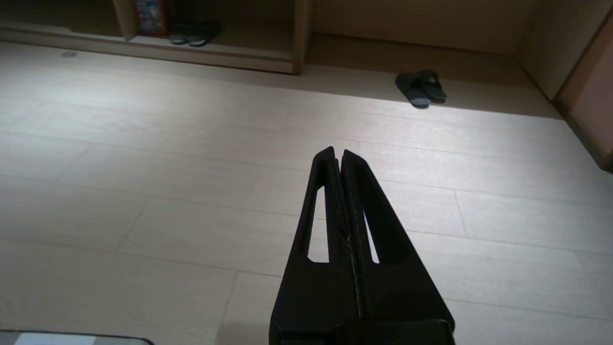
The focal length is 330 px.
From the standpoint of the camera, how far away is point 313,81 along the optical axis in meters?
1.539

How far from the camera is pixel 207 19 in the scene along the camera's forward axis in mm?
1832

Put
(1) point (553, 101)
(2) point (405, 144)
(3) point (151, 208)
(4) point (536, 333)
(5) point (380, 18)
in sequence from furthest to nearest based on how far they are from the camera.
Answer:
(5) point (380, 18)
(1) point (553, 101)
(2) point (405, 144)
(3) point (151, 208)
(4) point (536, 333)

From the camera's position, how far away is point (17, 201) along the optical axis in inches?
36.99

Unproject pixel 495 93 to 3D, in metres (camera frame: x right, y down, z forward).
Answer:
(0.895, -0.371, 1.545)

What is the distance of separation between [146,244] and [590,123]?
163.5cm

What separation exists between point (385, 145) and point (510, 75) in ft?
3.255

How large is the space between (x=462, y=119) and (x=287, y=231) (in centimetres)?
93.5

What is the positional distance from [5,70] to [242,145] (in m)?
1.153

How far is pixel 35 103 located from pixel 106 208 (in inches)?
27.38

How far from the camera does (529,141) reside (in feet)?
4.222

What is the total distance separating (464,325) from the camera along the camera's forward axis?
0.742m

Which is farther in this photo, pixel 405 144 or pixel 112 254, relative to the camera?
pixel 405 144

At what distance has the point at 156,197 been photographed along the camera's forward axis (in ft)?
3.204

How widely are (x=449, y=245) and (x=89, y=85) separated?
1.510 m

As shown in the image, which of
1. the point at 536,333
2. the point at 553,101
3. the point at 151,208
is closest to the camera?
the point at 536,333

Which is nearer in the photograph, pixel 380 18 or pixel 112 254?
pixel 112 254

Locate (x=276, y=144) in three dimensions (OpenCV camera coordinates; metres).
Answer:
(-0.106, -0.100, 1.191)

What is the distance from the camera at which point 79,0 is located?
6.225ft

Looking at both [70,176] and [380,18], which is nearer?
[70,176]

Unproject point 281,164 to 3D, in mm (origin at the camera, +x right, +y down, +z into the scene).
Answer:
(-81, -26, 1114)

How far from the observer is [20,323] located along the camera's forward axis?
2.268 ft

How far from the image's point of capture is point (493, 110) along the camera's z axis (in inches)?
56.62
